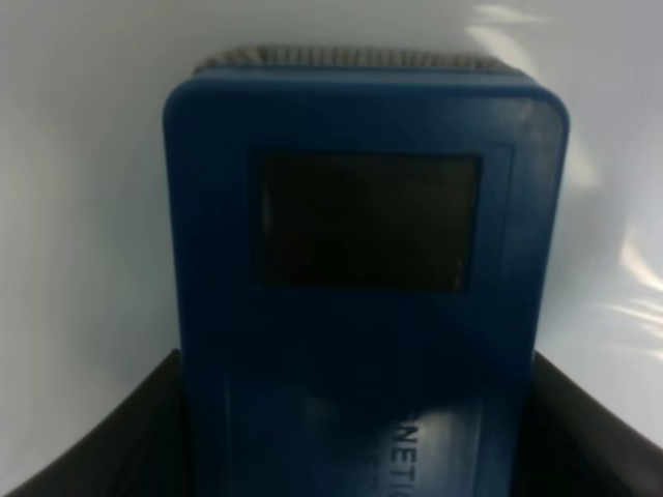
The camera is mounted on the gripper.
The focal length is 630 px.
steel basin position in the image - not found
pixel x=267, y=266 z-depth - 9.2 centimeters
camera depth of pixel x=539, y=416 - 9.6 centimeters
